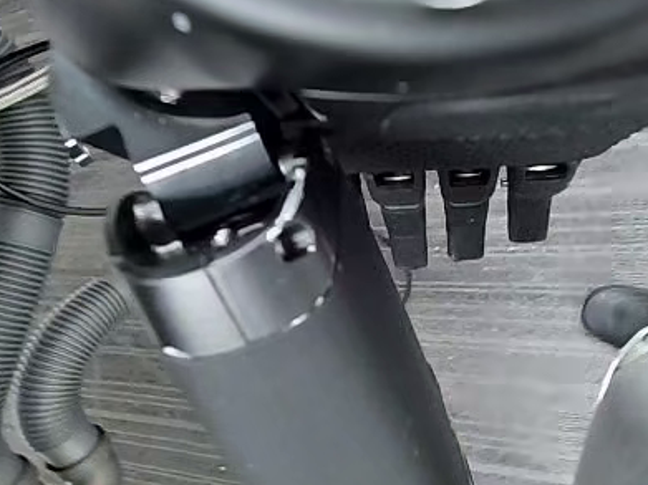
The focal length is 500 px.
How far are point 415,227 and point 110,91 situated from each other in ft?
0.294

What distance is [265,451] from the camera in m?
0.080

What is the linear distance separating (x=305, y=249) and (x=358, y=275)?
0.51 inches

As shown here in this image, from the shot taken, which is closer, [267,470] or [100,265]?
[267,470]

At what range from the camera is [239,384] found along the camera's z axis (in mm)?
74

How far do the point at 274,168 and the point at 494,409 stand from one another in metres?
0.611

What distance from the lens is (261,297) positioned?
0.069 metres

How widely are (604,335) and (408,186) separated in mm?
527

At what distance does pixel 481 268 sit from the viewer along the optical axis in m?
0.603

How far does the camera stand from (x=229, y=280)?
0.067 meters

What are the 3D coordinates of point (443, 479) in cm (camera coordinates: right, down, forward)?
(2.4, 4.8, 9.6)

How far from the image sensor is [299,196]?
7.0 centimetres

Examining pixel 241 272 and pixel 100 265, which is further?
pixel 100 265

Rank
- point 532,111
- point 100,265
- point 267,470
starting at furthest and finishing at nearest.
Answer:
point 100,265
point 267,470
point 532,111

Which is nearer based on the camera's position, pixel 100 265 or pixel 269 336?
pixel 269 336

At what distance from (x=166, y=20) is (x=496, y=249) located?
1.919ft

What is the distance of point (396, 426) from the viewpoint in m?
0.087

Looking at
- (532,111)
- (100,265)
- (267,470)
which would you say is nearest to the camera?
(532,111)

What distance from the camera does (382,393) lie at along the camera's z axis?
84mm

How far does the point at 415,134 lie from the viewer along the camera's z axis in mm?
70

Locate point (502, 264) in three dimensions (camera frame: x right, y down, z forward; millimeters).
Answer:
(219, 26, 590)

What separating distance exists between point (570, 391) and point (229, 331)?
592 millimetres

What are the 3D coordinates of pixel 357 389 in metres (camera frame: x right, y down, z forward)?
(0.005, 0.024, 0.080)
